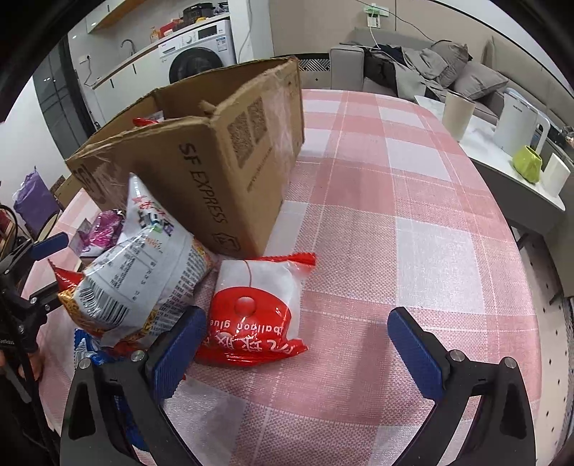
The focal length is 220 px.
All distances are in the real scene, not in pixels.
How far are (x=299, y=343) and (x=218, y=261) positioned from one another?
0.087 m

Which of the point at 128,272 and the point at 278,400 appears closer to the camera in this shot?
the point at 128,272

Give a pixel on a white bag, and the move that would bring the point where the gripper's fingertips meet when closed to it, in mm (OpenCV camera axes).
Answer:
(143,265), offset (-64, -30, -55)

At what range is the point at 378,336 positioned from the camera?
120mm

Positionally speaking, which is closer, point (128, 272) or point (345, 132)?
point (128, 272)

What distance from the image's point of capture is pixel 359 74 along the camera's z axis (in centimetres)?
93.4

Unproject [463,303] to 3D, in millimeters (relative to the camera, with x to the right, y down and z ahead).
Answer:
(121, 40, 124)

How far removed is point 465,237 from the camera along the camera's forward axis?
0.157 meters

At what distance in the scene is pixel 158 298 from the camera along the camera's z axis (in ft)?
0.250

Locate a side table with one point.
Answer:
(502, 165)

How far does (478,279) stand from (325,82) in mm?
2167

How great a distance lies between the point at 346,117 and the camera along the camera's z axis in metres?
0.304

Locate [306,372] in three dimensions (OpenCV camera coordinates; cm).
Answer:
(0.5, 7.0, 11.1)

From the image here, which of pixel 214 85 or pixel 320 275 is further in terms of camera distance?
pixel 214 85

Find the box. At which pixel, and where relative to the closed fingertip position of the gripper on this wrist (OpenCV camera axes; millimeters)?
(229, 168), offset (-31, -72, -39)

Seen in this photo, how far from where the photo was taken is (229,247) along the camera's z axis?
146mm

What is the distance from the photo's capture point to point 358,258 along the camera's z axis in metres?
0.153

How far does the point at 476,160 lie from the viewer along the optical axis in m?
0.405

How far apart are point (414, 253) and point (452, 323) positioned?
2.41 inches

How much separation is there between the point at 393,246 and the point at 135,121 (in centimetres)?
27.9
